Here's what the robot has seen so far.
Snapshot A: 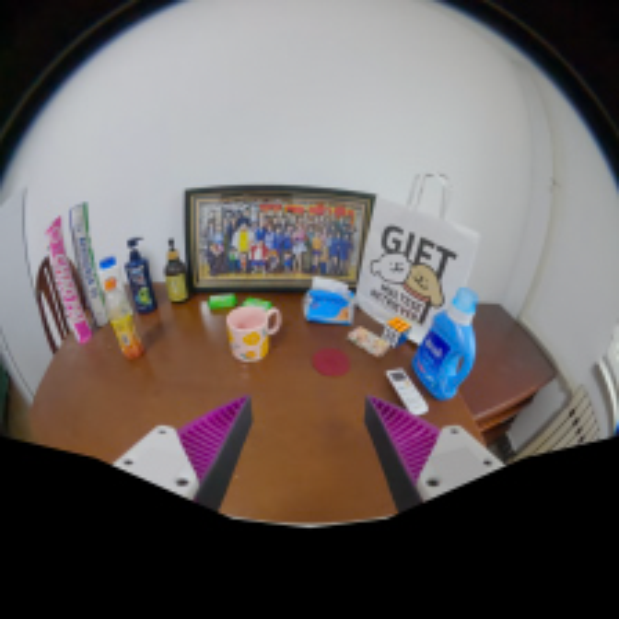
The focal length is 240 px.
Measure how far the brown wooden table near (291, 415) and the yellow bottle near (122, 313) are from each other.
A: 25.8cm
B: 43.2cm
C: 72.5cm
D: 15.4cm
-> B: 43.2cm
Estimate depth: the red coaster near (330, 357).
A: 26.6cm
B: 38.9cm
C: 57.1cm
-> C: 57.1cm
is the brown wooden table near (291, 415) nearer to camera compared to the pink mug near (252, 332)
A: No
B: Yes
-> B: Yes
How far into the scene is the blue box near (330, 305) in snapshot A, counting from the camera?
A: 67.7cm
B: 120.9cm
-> A: 67.7cm
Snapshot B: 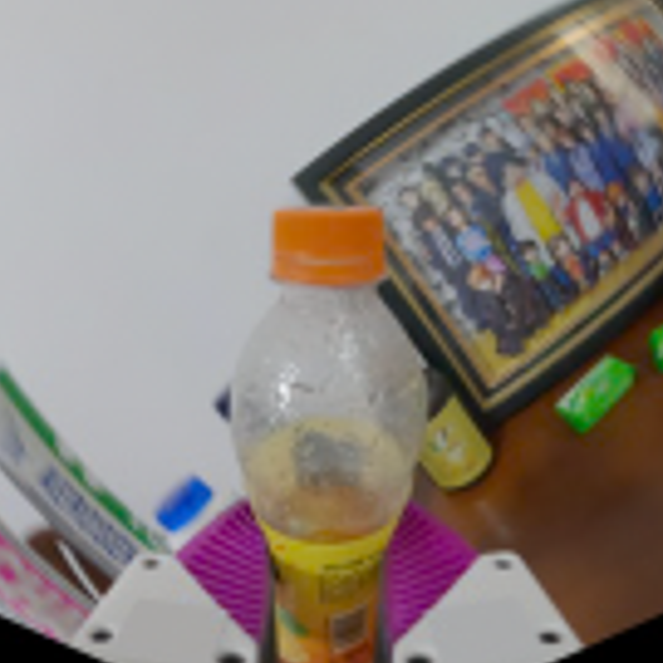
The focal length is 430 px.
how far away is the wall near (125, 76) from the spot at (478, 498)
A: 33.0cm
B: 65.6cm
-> B: 65.6cm
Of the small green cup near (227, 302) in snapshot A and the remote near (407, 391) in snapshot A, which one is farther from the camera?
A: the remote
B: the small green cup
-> B: the small green cup
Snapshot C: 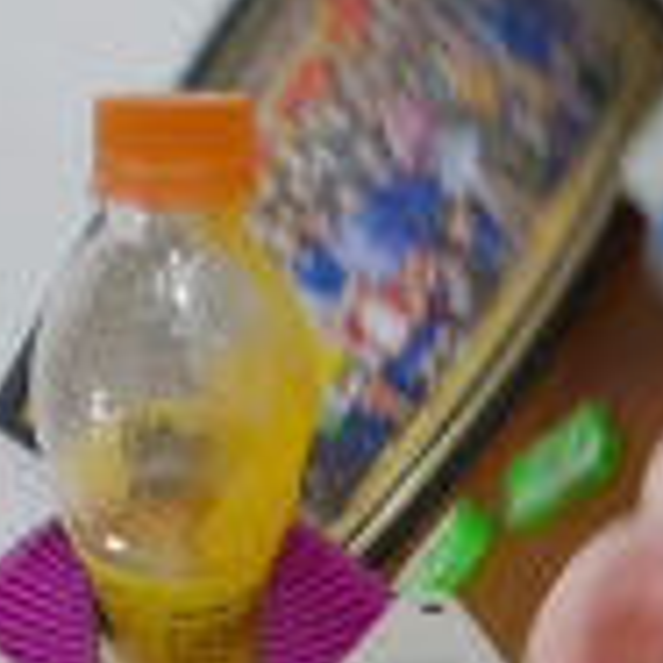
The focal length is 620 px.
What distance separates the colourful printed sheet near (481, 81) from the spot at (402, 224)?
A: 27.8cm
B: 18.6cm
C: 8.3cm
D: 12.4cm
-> D: 12.4cm
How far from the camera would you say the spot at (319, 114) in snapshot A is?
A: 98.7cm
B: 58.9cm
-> B: 58.9cm
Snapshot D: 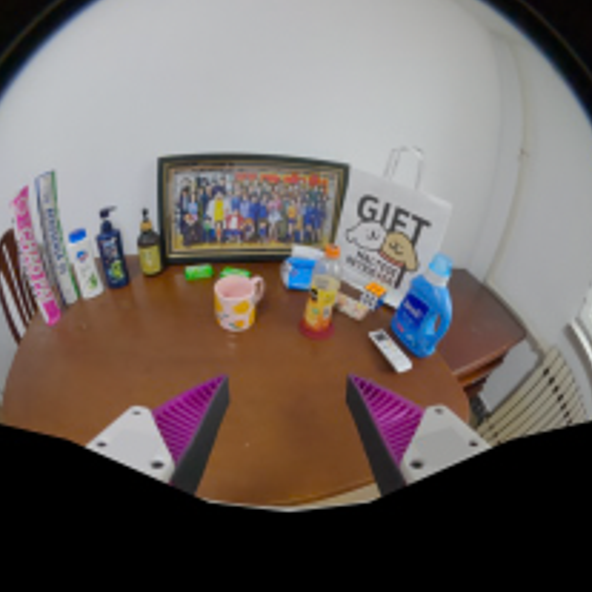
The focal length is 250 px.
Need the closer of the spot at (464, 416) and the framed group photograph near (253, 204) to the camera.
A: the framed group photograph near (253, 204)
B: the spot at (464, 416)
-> B: the spot at (464, 416)
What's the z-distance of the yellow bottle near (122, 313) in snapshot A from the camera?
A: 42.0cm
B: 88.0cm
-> A: 42.0cm
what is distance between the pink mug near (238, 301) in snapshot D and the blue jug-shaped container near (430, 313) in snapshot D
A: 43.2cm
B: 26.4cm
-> A: 43.2cm
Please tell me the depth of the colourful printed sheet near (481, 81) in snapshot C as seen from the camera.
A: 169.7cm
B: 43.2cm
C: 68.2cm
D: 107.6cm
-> B: 43.2cm
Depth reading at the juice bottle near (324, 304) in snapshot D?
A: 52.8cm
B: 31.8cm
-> A: 52.8cm
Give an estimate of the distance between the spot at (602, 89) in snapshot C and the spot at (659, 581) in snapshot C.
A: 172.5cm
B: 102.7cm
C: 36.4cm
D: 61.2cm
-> C: 36.4cm
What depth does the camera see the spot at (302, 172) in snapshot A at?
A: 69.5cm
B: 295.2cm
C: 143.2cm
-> A: 69.5cm
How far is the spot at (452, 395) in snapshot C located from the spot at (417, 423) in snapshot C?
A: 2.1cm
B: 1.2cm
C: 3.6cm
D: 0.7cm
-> C: 3.6cm
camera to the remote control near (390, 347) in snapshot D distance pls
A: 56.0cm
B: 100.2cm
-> A: 56.0cm
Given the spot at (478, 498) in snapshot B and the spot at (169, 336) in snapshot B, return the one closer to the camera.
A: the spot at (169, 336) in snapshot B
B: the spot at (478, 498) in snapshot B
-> B: the spot at (478, 498) in snapshot B
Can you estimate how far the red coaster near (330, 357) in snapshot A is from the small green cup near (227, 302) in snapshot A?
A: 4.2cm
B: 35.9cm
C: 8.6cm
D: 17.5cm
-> B: 35.9cm
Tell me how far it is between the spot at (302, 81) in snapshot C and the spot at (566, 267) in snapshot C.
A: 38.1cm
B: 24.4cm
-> B: 24.4cm
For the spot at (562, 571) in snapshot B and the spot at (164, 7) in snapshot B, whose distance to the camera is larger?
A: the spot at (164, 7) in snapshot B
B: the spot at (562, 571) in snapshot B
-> A: the spot at (164, 7) in snapshot B
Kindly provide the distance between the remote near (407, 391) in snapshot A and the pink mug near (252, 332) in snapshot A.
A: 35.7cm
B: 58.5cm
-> A: 35.7cm
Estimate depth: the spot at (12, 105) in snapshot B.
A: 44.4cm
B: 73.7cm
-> A: 44.4cm
